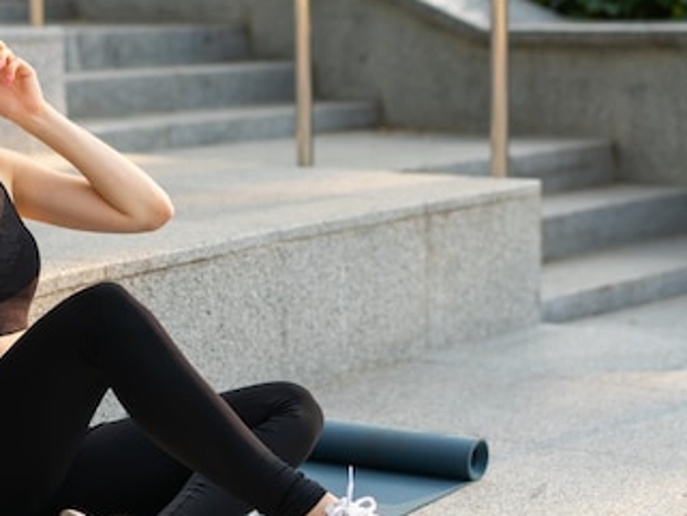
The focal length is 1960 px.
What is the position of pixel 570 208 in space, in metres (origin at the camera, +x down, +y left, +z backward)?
(-0.19, -0.90, -7.76)

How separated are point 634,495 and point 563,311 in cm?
255

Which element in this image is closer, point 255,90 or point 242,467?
point 242,467

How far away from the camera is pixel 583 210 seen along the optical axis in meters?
7.75

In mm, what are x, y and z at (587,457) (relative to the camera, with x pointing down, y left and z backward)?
(472, -579, -4670)

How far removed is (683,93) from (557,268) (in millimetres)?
1395

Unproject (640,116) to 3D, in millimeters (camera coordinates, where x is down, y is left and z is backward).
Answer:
(-615, -1294, -8562)

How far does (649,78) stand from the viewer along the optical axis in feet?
27.9

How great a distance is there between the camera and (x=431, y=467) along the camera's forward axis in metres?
4.43

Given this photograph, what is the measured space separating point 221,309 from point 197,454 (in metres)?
1.66

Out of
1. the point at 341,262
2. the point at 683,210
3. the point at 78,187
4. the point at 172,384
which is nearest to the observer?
the point at 172,384

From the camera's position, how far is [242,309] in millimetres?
5124

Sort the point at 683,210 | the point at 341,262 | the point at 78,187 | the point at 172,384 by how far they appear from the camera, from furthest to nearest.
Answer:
the point at 683,210 → the point at 341,262 → the point at 78,187 → the point at 172,384

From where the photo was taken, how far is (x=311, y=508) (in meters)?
3.43

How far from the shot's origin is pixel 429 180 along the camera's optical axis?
6.48 metres

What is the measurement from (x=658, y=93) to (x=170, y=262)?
418 centimetres

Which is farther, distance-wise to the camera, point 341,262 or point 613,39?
point 613,39

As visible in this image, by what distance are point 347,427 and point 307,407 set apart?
70cm

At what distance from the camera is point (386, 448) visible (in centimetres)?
447

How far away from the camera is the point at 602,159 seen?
8.55 meters

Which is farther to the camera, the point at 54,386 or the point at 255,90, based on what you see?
the point at 255,90

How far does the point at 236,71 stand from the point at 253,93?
143mm

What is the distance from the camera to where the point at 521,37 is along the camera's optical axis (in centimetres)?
875
